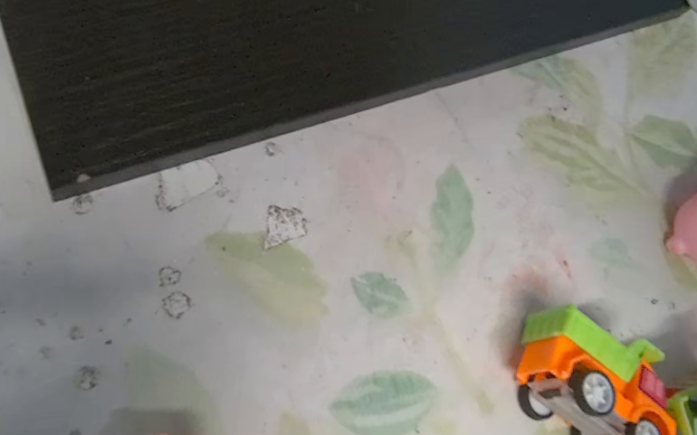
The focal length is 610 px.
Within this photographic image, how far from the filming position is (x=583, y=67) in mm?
258

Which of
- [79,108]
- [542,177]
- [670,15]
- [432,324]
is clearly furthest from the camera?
[670,15]

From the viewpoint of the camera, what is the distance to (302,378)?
19.1cm

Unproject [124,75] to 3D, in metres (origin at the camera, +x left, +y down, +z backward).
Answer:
(0.068, -0.040, -0.177)

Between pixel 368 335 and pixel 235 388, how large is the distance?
0.149ft

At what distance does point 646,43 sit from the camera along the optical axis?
27.4cm

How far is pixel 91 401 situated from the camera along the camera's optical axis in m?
0.17

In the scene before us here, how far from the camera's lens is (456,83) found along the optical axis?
233 millimetres

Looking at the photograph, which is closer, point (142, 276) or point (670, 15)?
point (142, 276)

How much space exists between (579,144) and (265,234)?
135 millimetres

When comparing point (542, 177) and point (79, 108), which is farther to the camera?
point (542, 177)

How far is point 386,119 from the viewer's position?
8.61 inches

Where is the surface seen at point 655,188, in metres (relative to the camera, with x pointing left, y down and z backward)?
(-0.124, -0.012, -0.259)

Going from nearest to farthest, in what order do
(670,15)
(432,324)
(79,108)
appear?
1. (79,108)
2. (432,324)
3. (670,15)

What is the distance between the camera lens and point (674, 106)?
0.27 m

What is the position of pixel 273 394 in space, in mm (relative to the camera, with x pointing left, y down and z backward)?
(24, 50, -186)

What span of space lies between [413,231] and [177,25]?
0.334 feet

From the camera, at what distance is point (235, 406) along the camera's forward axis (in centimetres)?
18.2

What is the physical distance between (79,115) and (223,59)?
0.154 ft

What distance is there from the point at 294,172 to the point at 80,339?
0.264 ft

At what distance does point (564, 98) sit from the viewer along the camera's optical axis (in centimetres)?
25.1

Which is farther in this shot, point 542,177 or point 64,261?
point 542,177

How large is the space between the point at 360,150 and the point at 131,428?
0.11m
